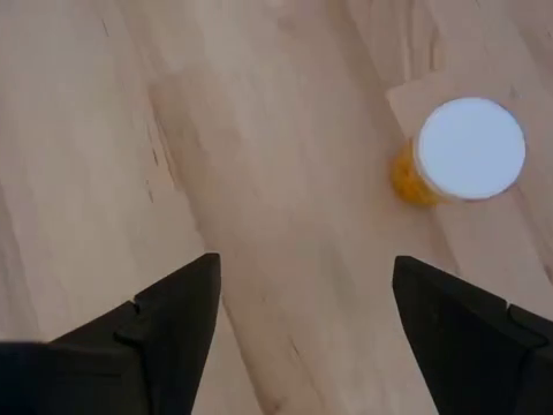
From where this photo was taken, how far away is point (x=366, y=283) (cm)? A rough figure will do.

I'd estimate 23 centimeters.

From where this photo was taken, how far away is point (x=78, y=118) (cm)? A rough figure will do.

I'd estimate 25 centimeters.

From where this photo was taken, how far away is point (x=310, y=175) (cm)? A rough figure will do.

I'd estimate 24 centimeters.

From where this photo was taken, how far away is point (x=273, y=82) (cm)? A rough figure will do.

I'd estimate 24 centimeters.

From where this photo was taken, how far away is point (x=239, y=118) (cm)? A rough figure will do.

I'd estimate 24 centimeters.

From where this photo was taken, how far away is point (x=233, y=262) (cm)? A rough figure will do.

I'd estimate 23 centimeters.

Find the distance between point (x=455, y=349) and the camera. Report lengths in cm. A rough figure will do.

Roughly 8 centimeters.

